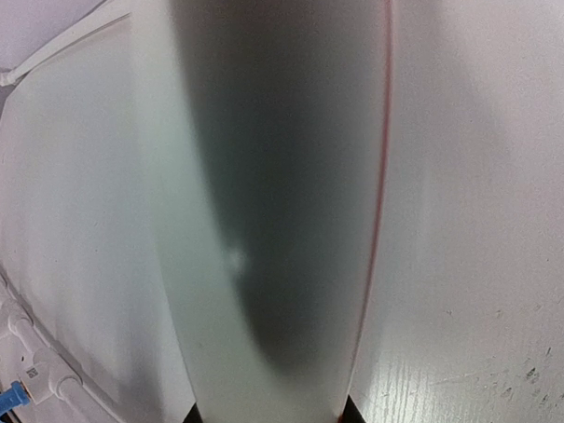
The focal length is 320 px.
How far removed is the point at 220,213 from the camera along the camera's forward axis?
19.3 cm

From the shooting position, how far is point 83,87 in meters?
0.320

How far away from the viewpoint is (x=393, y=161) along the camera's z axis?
5.98 inches

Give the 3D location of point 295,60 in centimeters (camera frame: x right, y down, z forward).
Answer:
(0.8, -9.2, 18.1)

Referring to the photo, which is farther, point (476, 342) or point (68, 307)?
point (68, 307)

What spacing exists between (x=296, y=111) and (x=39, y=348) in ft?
1.259

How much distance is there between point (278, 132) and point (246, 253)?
7.2 cm

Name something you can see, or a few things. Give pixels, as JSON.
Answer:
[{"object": "light blue faucet", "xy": [6, 404]}]

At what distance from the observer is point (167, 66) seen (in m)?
0.239

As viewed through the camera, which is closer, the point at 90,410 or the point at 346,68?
the point at 346,68

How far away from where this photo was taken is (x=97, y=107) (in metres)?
0.291

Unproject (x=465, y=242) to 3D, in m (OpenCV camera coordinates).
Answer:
(0.085, 0.014, 0.132)

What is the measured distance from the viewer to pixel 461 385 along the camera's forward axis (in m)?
0.122

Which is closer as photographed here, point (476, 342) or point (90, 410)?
point (476, 342)

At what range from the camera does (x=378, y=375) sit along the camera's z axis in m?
0.141

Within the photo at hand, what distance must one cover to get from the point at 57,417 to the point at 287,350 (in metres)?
0.378

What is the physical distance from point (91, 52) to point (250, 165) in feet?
1.042

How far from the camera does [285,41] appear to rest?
186 mm
